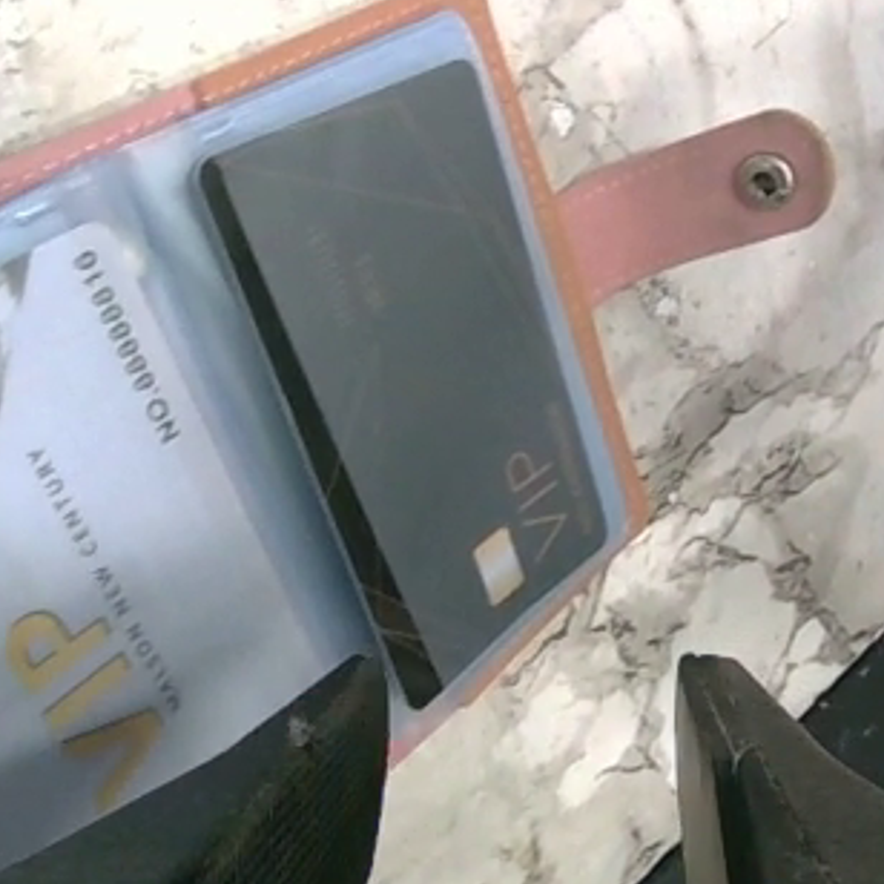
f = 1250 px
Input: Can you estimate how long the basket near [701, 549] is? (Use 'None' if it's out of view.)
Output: None
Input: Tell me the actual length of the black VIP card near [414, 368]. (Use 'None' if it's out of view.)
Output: Roughly 84 mm
